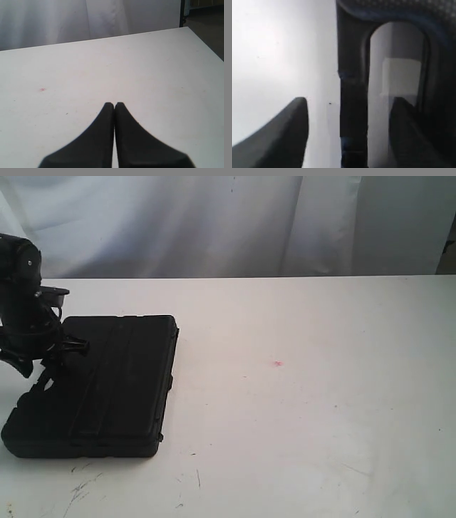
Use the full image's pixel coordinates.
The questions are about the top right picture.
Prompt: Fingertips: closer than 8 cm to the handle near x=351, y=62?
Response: Yes

